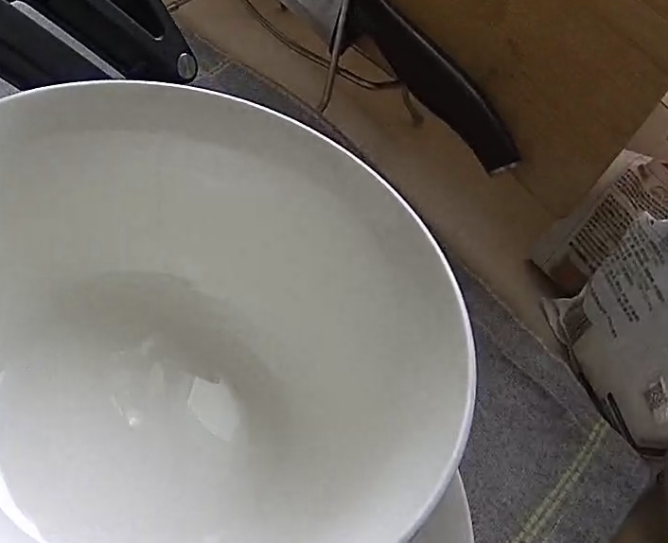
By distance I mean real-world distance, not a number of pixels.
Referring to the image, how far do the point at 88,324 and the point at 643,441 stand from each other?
26.6 centimetres

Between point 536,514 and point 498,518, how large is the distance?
0.020m

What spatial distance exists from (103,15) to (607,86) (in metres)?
0.254

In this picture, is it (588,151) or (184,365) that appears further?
(588,151)

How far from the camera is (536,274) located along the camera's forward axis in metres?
0.394

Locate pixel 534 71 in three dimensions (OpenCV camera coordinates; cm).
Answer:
(10.5, -10.2, 34.0)

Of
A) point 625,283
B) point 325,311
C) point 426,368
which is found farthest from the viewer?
point 625,283

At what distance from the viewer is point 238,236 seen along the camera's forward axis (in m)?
0.147

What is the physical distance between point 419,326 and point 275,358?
0.034 meters

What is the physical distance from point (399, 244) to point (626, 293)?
9.17 inches

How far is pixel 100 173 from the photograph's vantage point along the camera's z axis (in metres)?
0.137

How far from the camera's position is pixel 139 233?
146 millimetres

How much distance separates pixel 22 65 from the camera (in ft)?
0.481

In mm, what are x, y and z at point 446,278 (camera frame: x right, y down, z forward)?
(20, 1, 125)

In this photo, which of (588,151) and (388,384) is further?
(588,151)

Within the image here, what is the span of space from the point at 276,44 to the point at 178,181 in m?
0.340

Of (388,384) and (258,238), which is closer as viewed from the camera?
(388,384)

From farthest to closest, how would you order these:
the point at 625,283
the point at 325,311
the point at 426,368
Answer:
the point at 625,283
the point at 325,311
the point at 426,368

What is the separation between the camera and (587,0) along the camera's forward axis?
322 mm

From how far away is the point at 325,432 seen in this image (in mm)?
132

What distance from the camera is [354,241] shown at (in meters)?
0.138

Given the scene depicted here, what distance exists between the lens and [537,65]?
1.113ft

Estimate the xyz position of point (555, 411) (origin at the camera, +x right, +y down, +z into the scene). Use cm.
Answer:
(10.6, 6.1, 31.4)
